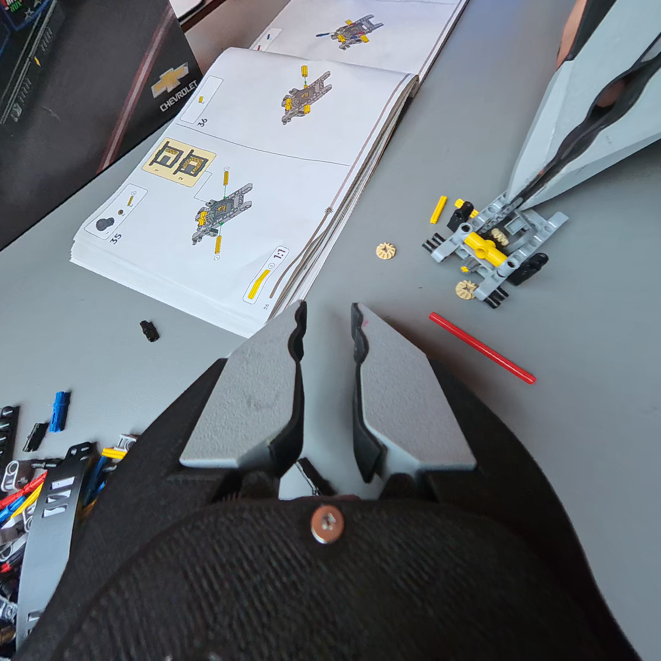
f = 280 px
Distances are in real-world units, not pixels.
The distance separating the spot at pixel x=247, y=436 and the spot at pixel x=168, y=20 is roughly 13.8 inches.
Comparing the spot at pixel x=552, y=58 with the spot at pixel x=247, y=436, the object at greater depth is the spot at pixel x=552, y=58.
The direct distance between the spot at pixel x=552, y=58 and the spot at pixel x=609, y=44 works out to 6.6 inches.
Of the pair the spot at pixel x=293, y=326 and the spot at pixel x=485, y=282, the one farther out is the spot at pixel x=485, y=282.
